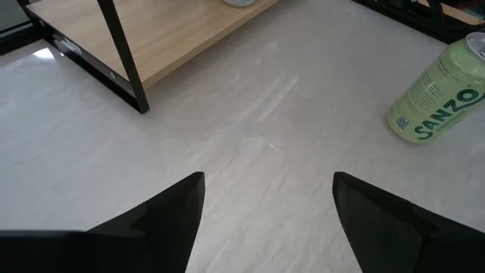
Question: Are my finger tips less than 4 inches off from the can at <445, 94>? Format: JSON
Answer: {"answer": false}

